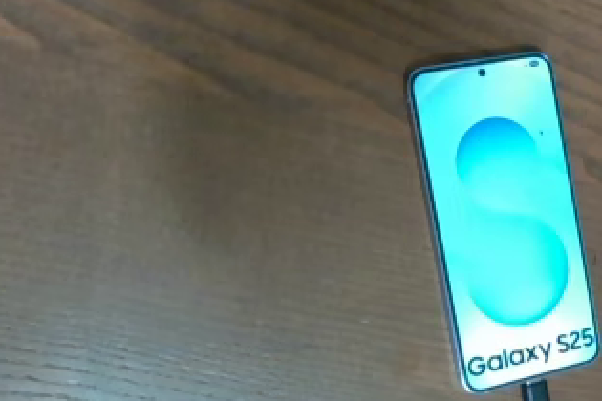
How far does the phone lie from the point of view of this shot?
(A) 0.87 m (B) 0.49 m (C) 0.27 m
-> (C)
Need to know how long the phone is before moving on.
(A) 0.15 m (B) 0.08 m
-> (A)
